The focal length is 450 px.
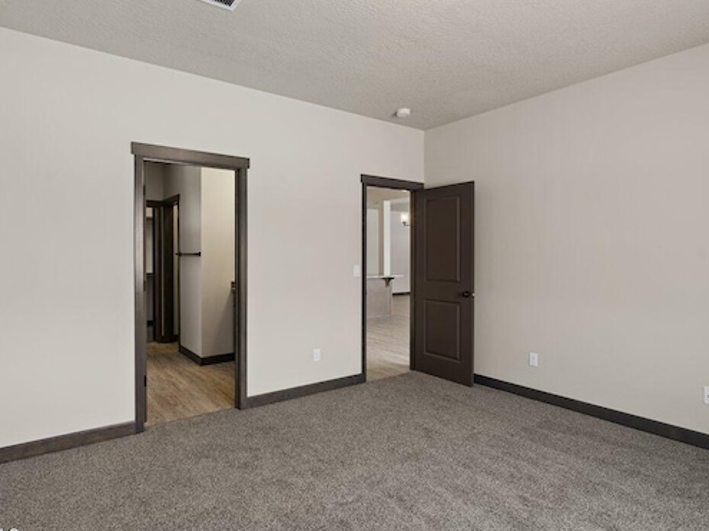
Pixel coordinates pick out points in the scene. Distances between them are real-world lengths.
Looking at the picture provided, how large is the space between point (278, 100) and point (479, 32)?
185 cm

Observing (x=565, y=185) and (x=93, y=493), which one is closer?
(x=93, y=493)

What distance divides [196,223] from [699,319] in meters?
4.80

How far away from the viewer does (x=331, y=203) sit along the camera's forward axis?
441cm

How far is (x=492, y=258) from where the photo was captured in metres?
4.62

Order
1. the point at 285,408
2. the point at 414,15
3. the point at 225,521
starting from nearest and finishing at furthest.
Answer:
the point at 225,521 → the point at 414,15 → the point at 285,408

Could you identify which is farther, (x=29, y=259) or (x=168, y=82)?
(x=168, y=82)

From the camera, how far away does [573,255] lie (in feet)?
13.0

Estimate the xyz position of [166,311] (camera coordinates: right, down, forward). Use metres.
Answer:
(-2.73, 0.66, 6.39)

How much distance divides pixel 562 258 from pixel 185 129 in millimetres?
3357

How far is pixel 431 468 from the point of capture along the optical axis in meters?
2.82

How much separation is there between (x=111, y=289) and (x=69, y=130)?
1123 mm

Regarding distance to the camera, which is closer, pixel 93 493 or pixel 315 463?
pixel 93 493

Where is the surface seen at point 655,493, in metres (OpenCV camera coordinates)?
(1.66, 1.26, 2.62)

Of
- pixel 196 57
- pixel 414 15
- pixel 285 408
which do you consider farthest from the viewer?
pixel 285 408

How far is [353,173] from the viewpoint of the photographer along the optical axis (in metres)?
4.59

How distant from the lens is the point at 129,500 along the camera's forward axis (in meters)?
2.36

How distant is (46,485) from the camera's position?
248 cm

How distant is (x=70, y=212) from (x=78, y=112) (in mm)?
696

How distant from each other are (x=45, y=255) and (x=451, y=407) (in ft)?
11.0

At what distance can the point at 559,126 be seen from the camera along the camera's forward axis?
402 cm

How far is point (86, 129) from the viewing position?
3012 millimetres

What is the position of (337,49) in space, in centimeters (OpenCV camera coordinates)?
(-13, -151, 311)
